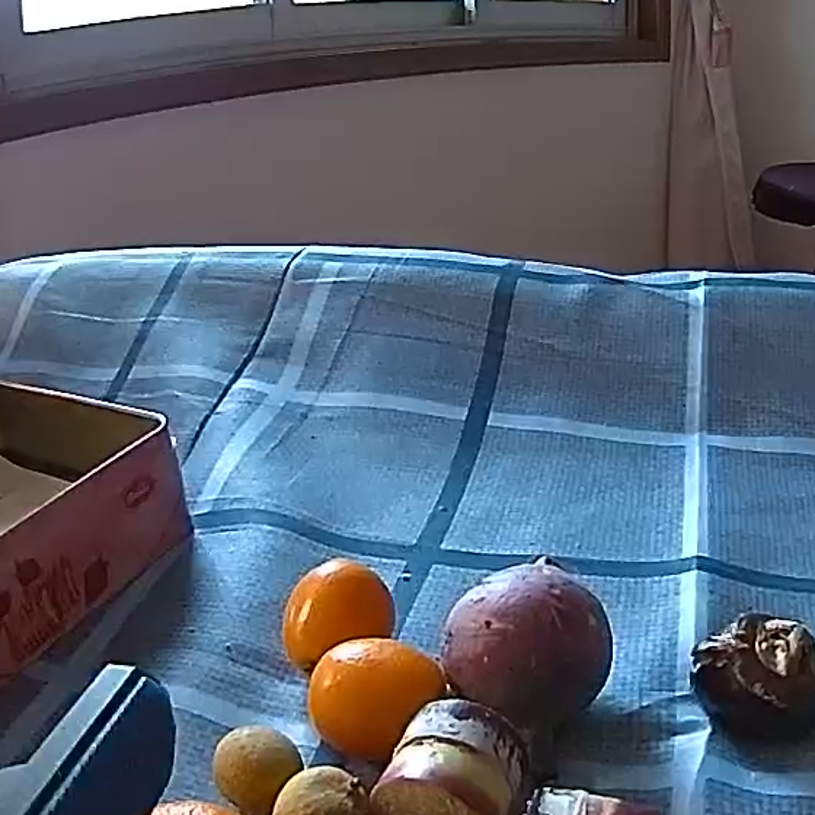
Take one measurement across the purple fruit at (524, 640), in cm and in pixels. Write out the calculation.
Real size ≈ 4.7 cm
Edges: (457, 598), (601, 689)
Size in the image = √((601 - 457)² + (689 - 598)²) = 170 px
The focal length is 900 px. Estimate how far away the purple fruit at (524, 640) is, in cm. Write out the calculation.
Distance = focal length × real size / size in the image = 900 × 4.7 / 170 = 24.9 cm
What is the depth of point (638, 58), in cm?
224.0
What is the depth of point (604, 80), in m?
2.161
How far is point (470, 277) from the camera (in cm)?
48.7
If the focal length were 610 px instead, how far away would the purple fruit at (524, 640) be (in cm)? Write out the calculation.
Distance = focal length × real size / size in the image = 610 × 4.7 / 170 = 16.9 cm
